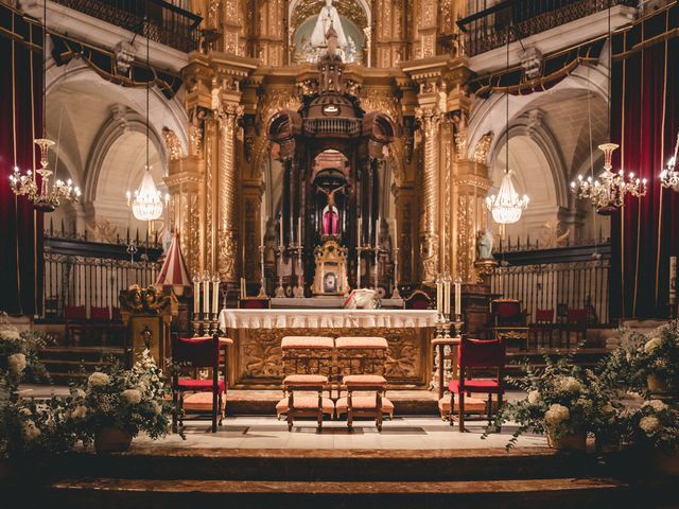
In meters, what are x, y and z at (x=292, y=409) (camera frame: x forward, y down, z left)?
(6.07, 1.37, 0.42)

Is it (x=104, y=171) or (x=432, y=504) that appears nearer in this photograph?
(x=432, y=504)

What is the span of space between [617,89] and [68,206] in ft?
40.3

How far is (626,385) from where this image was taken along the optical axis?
5848 mm

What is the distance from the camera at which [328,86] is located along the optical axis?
10531mm

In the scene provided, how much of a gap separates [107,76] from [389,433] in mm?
8220

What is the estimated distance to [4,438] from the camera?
192 inches

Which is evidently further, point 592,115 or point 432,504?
point 592,115

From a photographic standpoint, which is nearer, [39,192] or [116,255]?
[39,192]

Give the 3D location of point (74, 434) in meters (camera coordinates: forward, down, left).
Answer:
(5.30, 1.38, 2.04)

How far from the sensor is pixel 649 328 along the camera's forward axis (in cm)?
969

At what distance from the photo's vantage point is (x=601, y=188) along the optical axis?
923cm

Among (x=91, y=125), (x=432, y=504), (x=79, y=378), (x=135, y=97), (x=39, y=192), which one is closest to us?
(x=432, y=504)

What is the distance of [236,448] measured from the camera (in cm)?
530

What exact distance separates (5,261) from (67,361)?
161 cm

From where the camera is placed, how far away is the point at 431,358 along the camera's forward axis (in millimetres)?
7504

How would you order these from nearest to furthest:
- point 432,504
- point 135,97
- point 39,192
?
point 432,504 → point 39,192 → point 135,97

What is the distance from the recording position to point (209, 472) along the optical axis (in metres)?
5.05

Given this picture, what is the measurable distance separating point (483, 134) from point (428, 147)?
1219 millimetres

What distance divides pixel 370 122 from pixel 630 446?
7107mm

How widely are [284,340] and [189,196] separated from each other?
19.7 ft

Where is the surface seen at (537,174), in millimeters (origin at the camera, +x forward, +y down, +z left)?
(17000, -1978, -4885)

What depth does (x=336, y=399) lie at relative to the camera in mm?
6965
